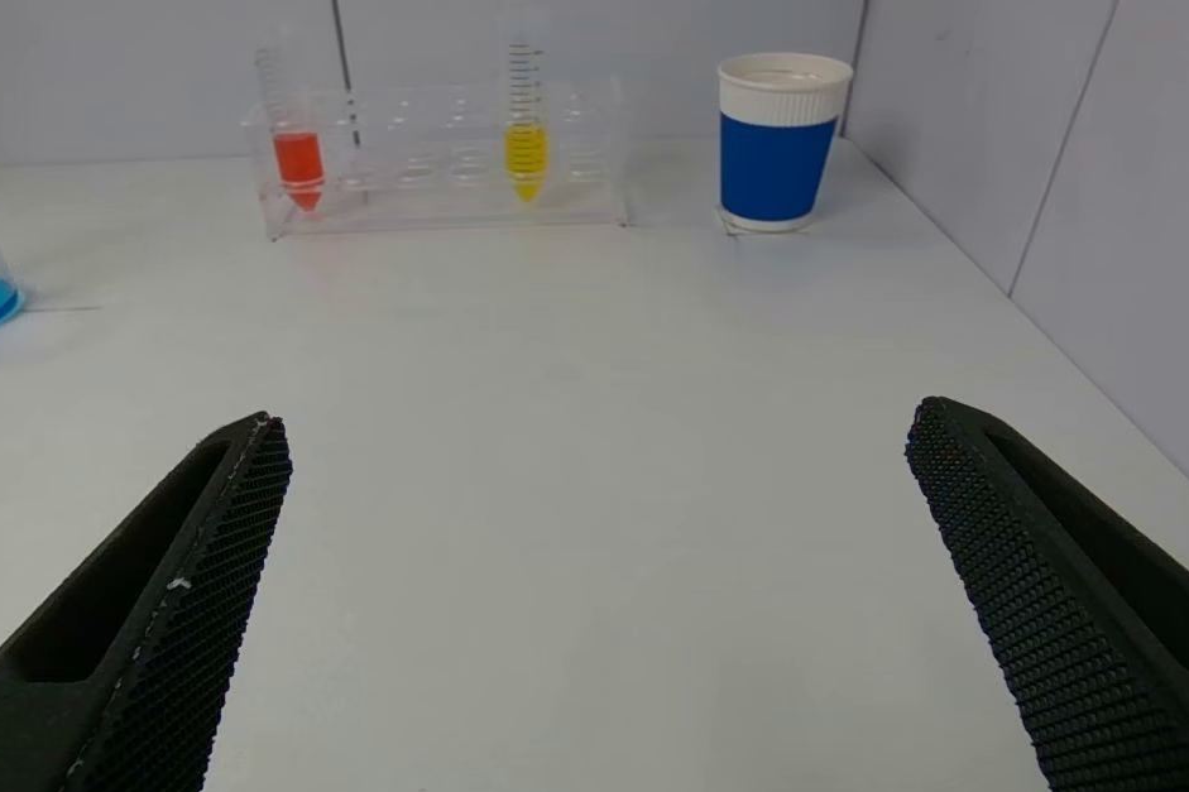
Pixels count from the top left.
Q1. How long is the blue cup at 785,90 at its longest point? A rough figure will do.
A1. approximately 11 centimetres

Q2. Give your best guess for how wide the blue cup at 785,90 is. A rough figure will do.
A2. approximately 6 centimetres

